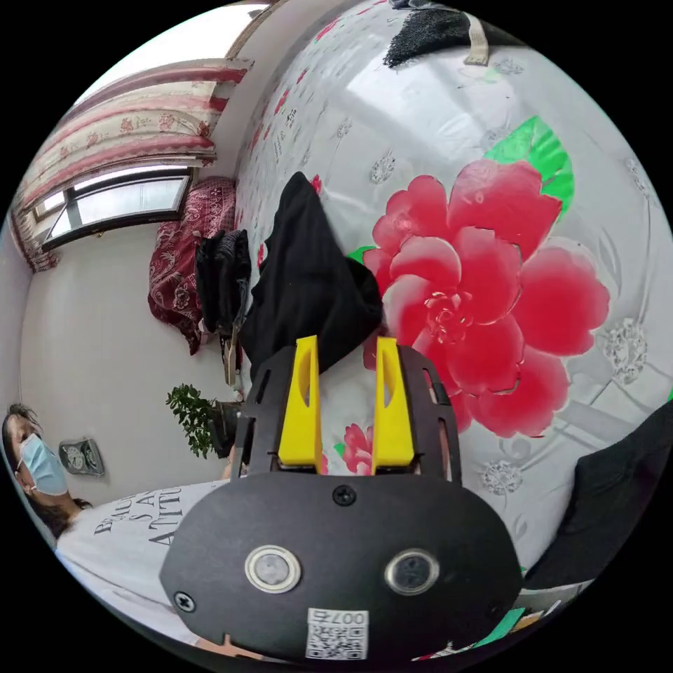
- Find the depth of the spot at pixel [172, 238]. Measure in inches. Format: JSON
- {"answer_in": 40.4}
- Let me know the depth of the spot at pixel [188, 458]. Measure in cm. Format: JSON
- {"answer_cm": 106.8}
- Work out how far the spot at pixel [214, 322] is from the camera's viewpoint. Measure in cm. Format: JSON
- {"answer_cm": 80.9}
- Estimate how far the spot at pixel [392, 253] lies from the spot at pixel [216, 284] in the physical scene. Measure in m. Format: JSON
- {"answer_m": 0.777}
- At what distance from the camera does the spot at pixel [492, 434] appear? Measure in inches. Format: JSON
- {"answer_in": 4.1}
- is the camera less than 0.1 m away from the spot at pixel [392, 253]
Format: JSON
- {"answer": false}
